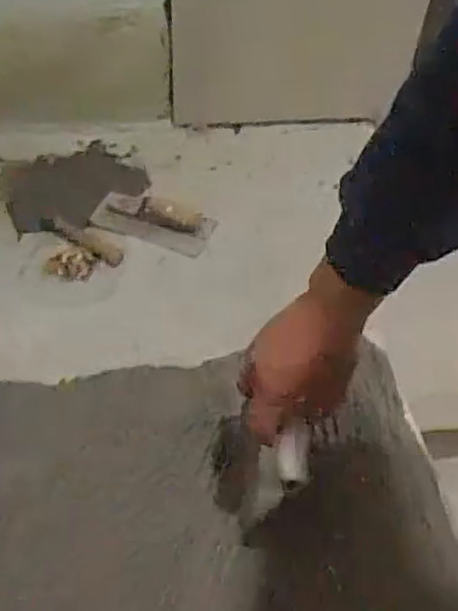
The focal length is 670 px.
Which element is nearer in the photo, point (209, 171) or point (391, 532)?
point (391, 532)

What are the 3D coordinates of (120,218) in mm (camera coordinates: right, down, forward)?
(-251, -201, 1536)

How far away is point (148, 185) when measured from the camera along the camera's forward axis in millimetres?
1686

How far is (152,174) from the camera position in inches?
66.94

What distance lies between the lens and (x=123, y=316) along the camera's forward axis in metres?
1.511

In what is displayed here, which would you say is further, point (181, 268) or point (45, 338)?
point (181, 268)

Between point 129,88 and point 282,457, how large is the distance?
60.67 inches

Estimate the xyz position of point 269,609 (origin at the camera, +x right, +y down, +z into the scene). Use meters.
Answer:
(0.038, 0.289, 0.664)

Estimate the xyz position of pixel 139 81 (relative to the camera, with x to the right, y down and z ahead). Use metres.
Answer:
(-0.254, -0.635, 1.867)

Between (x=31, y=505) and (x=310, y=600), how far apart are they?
0.286 meters

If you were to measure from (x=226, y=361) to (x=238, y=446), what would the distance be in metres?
0.100

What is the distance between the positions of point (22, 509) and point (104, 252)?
0.884m

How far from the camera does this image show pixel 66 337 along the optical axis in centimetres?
142.0

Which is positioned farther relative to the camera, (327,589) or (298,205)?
(298,205)

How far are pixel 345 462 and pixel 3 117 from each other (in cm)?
136.9

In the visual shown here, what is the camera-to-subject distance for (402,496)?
70.9 cm

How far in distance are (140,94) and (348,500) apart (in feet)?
5.018

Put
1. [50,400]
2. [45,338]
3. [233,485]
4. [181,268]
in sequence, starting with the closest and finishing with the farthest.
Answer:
[233,485] < [50,400] < [45,338] < [181,268]

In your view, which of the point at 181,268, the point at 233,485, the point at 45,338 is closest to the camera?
the point at 233,485

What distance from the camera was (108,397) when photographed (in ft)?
2.379

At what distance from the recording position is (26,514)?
2.170 ft

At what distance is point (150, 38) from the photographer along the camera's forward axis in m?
1.661

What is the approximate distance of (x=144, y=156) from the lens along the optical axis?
1.702 metres
